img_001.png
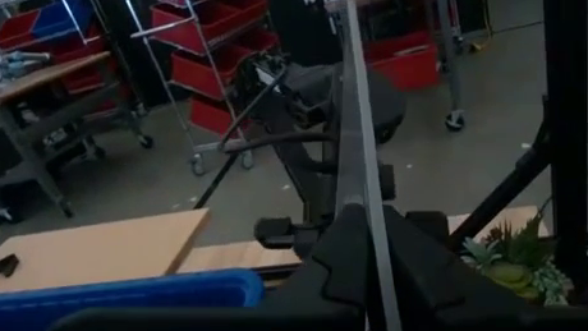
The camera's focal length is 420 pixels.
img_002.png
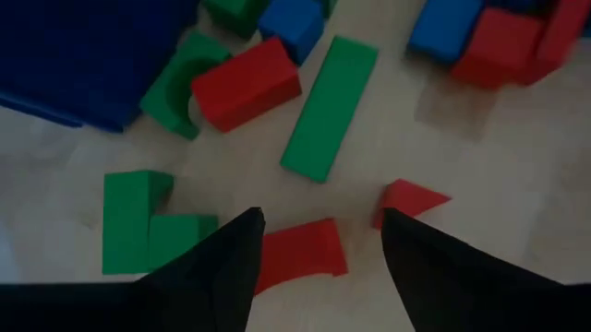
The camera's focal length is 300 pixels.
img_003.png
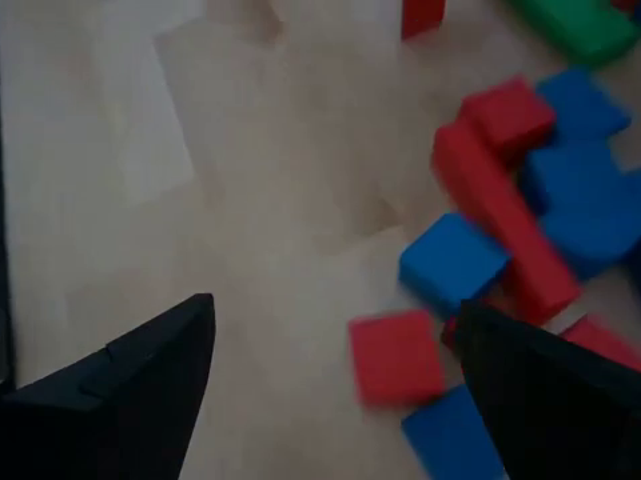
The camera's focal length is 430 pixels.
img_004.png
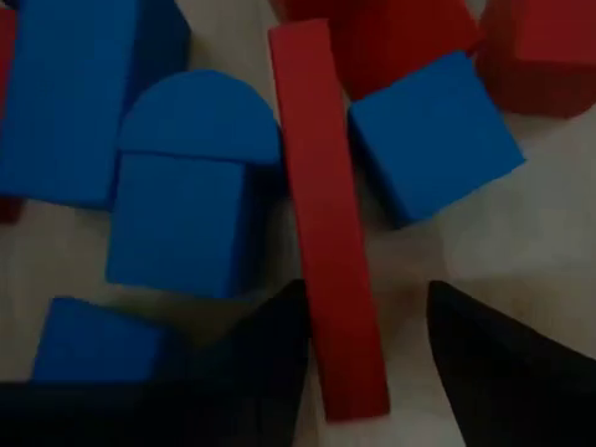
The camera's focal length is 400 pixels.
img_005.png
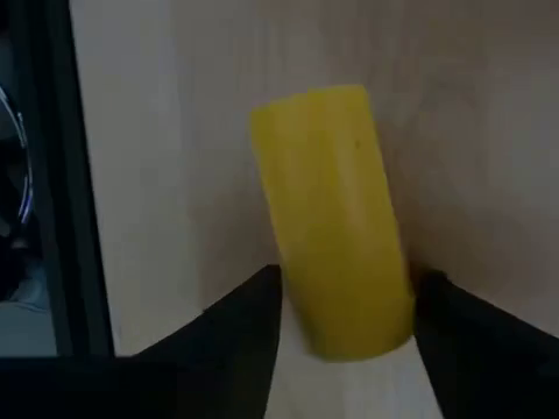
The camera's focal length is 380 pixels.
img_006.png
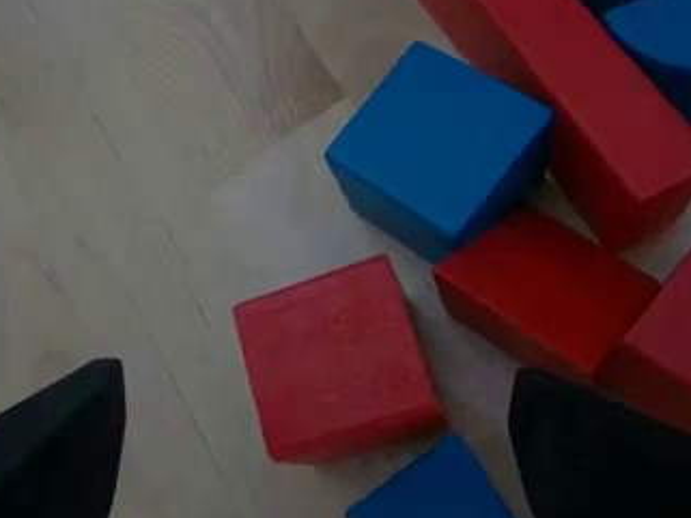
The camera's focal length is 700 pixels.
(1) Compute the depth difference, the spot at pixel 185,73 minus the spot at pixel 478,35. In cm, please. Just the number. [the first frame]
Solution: -95
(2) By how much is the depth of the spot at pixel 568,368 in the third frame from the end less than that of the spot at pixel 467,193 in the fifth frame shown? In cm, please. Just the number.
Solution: 4
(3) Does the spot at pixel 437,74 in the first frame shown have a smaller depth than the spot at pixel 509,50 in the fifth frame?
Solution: no
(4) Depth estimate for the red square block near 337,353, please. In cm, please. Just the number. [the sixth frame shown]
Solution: 12
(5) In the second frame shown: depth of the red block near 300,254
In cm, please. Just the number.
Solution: 17
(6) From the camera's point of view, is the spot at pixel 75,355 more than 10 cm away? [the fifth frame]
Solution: yes
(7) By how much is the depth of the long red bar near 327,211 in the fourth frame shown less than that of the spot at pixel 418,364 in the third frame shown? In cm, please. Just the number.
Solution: 7
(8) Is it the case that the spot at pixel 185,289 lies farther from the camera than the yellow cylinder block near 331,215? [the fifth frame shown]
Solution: yes
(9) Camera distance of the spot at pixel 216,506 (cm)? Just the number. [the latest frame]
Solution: 15
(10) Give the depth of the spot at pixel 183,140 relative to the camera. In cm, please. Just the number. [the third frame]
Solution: 25
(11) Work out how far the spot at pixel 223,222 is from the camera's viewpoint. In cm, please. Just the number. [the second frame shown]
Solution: 19
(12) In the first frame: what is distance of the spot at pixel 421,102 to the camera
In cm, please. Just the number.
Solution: 325
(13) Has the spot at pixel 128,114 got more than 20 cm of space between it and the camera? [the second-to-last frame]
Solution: no
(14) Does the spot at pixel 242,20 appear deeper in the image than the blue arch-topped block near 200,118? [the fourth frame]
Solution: yes
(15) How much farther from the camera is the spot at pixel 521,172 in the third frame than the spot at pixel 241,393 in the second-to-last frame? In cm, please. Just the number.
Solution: 13
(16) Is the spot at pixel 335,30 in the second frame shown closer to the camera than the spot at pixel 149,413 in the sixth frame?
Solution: no
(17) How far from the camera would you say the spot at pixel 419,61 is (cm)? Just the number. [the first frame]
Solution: 319
